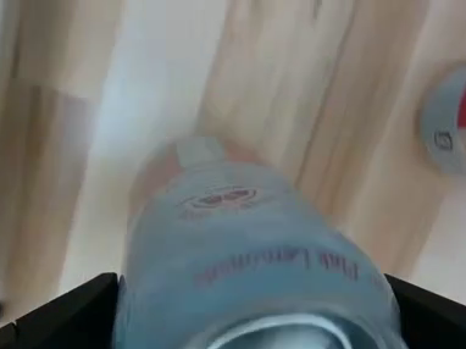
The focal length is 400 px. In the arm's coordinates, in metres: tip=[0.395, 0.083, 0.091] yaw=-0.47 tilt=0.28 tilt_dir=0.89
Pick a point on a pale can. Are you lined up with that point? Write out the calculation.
Pale can: pixel (260, 319)
Going straight down, the gripper lands at: (245, 292)
Offset right in the picture ≈ -0.003 m
Offset up in the picture ≈ 0.006 m (measured in the arm's xy plane; from this camera angle, the point appears below the landing spot)
Picture right, in the arm's axes = (cos(yaw), sin(yaw)) = (cos(-0.47), sin(-0.47)) = (0.892, -0.453)
Picture up, in the arm's axes = (-sin(yaw), cos(yaw)) = (0.453, 0.892)
Move = offset right · picture right + offset up · picture up = -0.003 · (0.892, -0.453) + 0.006 · (0.453, 0.892) = (0.000, 0.007) m
Goal = tip + move = (0.395, 0.083) + (0.000, 0.007) = (0.395, 0.090) m
Length of the move = √(0.000² + 0.007²) = 0.007 m
Lined up (within 0.02 m)? 0.007 < 0.02, so yes
